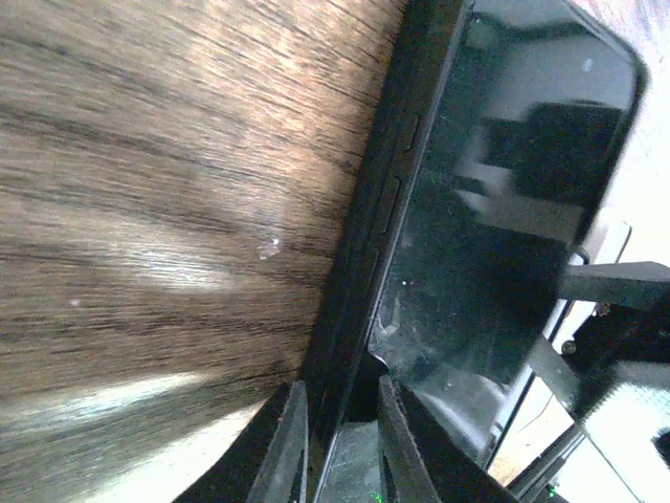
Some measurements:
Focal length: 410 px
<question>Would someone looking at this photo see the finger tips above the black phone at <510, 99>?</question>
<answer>no</answer>
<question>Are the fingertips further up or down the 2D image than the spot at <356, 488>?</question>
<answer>up</answer>
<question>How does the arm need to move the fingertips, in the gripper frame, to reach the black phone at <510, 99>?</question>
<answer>right by 4.0 cm, then up by 6.4 cm, then forward by 3.1 cm</answer>
